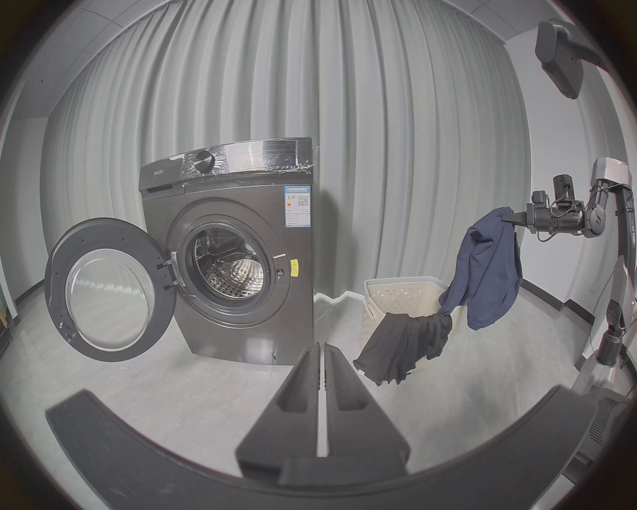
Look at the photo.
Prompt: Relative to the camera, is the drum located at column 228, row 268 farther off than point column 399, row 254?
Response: No.

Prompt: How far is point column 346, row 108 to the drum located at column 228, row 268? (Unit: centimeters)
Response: 110.2

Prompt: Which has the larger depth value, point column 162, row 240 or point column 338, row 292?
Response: point column 338, row 292

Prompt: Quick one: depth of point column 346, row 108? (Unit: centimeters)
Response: 78.8

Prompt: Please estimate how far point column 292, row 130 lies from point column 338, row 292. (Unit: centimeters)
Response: 107.4

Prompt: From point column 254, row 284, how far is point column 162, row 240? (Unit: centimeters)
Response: 42.0

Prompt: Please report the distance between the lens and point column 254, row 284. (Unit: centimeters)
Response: 75.5

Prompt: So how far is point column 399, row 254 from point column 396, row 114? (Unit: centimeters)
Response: 90.6

